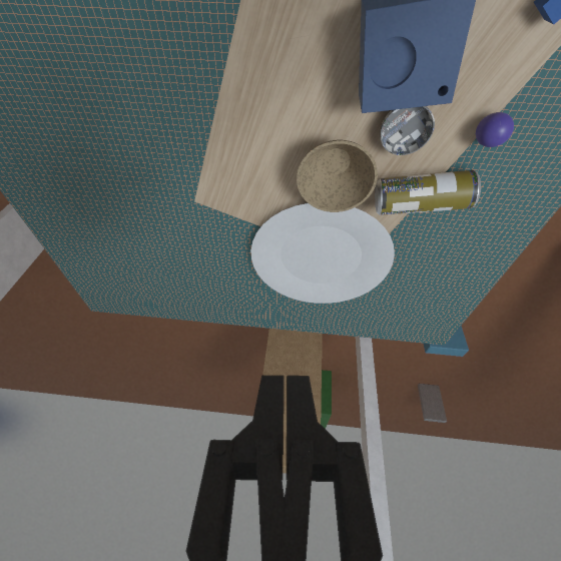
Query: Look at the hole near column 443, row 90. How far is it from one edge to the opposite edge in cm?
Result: 1.0
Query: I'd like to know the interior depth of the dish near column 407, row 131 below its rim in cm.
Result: 1.7
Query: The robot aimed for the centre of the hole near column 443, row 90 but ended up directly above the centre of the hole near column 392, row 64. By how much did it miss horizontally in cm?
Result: 6.3
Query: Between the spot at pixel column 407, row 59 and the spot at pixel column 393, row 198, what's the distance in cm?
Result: 17.0
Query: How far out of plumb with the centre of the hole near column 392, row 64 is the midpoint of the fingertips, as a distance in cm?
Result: 8.2
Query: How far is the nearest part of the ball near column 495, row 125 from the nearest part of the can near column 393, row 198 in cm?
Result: 3.5
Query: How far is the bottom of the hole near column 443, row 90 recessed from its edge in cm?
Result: 1.6
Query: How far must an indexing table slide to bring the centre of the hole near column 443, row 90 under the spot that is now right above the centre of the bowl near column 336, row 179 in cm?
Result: 15.1
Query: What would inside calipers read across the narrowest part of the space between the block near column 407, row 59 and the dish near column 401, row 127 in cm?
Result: 1.0
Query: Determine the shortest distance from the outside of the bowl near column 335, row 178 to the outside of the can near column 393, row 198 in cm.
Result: 1.5
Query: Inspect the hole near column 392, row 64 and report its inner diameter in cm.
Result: 4.6
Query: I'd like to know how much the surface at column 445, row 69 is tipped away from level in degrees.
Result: 0
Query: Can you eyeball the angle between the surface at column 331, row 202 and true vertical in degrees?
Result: 26
